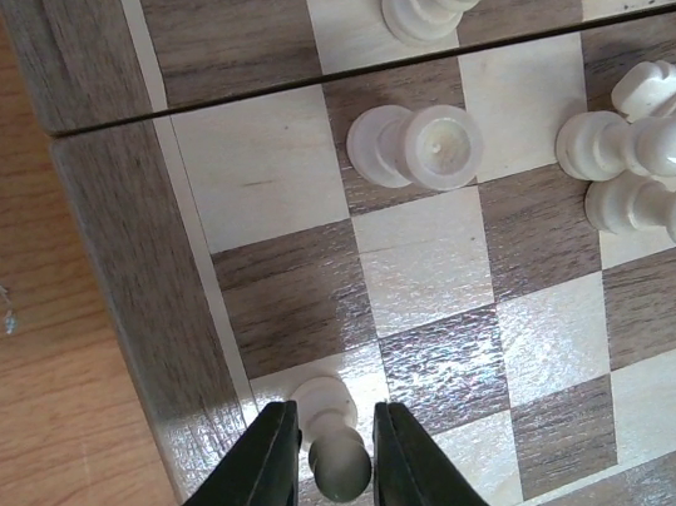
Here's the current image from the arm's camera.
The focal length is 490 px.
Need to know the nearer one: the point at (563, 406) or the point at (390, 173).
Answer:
The closer one is the point at (390, 173).
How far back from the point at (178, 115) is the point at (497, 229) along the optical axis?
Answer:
By about 0.021 meters.
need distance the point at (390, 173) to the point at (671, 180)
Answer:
0.079 meters or so.
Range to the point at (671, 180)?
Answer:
0.124 meters.
